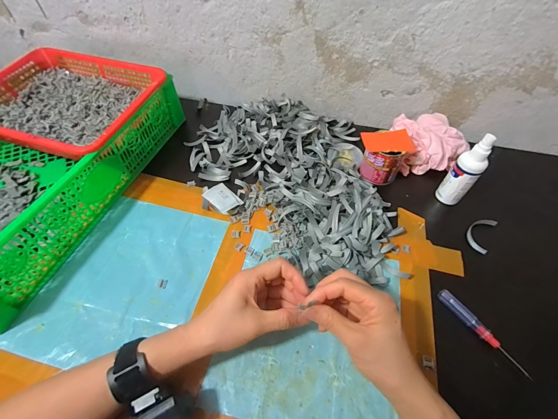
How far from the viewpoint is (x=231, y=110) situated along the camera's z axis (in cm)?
62.7

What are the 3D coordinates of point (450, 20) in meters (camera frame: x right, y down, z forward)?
(0.267, -0.294, 0.441)

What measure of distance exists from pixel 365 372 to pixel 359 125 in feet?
1.629

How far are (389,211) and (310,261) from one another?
16.5 centimetres

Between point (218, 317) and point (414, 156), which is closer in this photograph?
point (218, 317)

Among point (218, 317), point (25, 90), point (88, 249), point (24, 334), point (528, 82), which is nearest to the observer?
point (218, 317)

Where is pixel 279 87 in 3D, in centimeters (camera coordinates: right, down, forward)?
(0.1, -25.5, 59.3)

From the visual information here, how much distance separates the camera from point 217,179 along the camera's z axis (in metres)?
0.506

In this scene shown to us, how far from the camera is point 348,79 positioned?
0.550m

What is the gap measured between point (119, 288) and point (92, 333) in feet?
0.193

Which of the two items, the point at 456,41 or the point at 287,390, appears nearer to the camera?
the point at 287,390

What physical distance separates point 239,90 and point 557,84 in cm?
57.5

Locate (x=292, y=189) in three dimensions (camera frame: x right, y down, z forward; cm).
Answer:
(2.2, -3.3, 47.9)

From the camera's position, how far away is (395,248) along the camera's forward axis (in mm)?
428

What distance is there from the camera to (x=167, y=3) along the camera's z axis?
1.717 feet

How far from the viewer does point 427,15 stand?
1.458 feet

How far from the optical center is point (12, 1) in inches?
23.45

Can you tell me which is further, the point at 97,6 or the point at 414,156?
the point at 97,6

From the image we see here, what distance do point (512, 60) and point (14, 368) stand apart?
81.6 cm

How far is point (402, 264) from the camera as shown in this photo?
418 millimetres

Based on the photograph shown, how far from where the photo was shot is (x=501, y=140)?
571 millimetres

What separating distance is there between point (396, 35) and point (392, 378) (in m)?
0.502

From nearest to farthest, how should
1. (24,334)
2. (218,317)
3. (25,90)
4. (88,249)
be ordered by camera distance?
(218,317) → (24,334) → (88,249) → (25,90)
